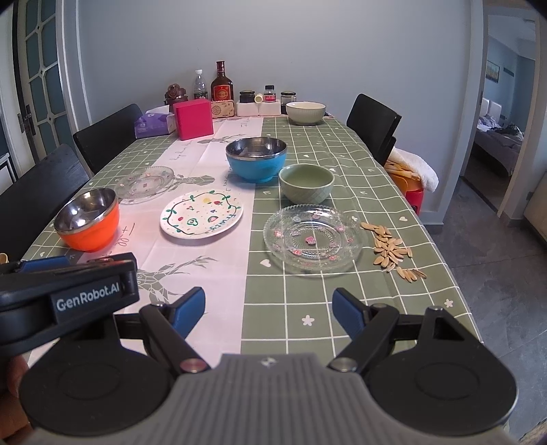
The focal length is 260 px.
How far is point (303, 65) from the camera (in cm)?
94.7
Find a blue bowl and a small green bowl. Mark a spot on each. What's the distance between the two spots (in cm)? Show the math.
Blue bowl: pixel (257, 160), depth: about 46.9 cm
Small green bowl: pixel (310, 179), depth: about 47.8 cm
Gap in the image plane: about 10.7 cm
Depth gap = 47.8 - 46.9 = 0.9 cm
Straight-line distance = sqrt(gap in the image plane^2 + depth gap^2) = sqrt(10.7^2 + 0.9^2) = 10.7 cm
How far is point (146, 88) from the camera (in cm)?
98.0
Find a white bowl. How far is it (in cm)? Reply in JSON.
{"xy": [304, 113], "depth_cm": 82.9}
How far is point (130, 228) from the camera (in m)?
0.415
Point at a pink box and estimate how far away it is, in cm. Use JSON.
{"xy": [194, 116], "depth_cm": 75.3}
